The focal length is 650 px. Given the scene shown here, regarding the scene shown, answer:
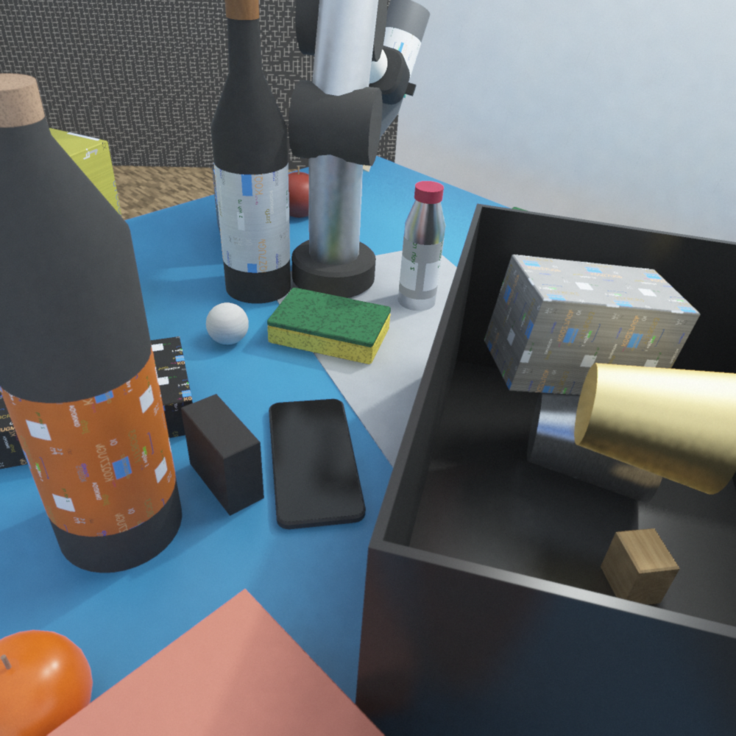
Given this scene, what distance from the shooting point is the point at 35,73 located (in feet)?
9.358

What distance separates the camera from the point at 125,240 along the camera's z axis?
1.132 feet

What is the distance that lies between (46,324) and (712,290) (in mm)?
511

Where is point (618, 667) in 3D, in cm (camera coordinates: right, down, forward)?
(10.7, 12.7, 27.5)

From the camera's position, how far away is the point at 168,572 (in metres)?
0.453

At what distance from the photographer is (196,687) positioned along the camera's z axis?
34.0 centimetres

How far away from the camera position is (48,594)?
0.435 m

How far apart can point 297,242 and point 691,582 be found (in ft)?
1.998

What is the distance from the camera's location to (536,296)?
1.478 ft

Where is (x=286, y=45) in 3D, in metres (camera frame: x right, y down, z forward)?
(-0.361, -1.431, 2.870)

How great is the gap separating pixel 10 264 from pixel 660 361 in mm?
432

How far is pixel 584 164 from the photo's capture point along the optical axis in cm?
98.7

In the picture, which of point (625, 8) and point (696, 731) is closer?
point (696, 731)

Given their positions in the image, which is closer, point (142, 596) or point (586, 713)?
point (586, 713)

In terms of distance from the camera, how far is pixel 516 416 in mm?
597

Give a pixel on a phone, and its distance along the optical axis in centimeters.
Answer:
(313, 465), 53.1 centimeters

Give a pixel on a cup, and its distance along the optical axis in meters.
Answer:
(662, 422), 0.406 meters

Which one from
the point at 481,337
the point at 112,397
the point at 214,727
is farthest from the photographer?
the point at 481,337

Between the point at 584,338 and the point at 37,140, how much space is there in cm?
36.0
